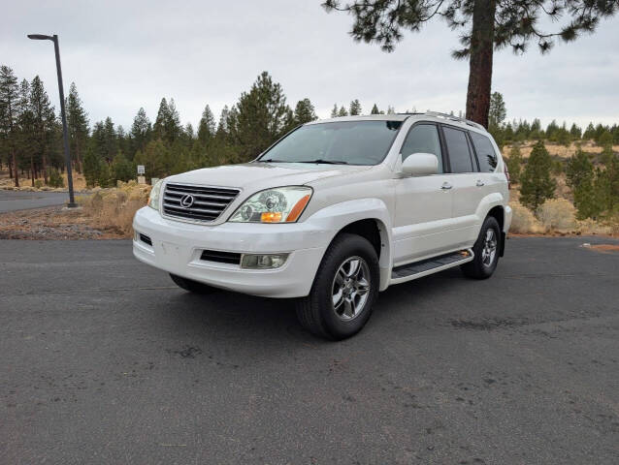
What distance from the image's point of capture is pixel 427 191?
461cm

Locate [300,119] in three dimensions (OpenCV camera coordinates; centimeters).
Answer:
(-76, -934, 3784)

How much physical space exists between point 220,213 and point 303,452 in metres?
1.81

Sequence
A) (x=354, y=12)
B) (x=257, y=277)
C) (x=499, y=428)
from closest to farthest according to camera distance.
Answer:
(x=499, y=428) < (x=257, y=277) < (x=354, y=12)

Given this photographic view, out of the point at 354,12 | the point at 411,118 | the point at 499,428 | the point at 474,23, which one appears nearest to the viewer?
the point at 499,428

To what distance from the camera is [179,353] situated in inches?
135

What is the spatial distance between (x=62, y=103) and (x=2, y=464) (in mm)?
17012

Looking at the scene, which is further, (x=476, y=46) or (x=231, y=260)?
(x=476, y=46)

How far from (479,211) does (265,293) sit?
11.1 ft

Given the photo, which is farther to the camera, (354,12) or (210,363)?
(354,12)

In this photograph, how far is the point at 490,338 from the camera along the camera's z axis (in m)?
3.88

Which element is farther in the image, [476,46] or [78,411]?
[476,46]

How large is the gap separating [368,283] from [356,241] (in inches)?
17.2

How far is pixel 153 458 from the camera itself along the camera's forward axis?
221 centimetres

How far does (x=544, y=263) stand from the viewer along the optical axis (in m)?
7.20

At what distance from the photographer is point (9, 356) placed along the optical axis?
3.32 metres

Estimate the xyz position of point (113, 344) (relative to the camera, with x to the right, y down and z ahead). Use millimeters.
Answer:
(-1532, 874, 3572)

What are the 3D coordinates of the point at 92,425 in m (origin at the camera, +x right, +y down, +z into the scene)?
(-1.17, 1.04, 2.47)

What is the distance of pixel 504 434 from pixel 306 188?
79.0 inches

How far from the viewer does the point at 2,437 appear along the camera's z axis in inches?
92.4

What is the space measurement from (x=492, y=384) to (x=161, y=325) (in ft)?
8.81

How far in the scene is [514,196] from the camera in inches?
1965

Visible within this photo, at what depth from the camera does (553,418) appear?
264cm
